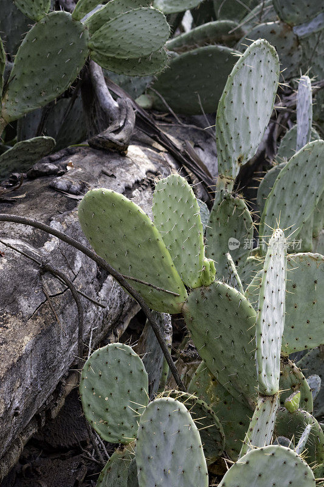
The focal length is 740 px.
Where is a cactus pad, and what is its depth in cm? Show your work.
Location: (251, 105)
Edges: (227, 176), (264, 40)
Size in pixels = sqrt((264 - 227)^2 + (176 - 40)^2) = 141 px
True size: about 27.0 cm
Depth = focal length * true size / size in pixels = 740 * 27.0 / 141 = 141.7 cm
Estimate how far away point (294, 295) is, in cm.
120.9
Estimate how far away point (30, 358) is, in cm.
110.2
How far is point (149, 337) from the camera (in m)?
1.28
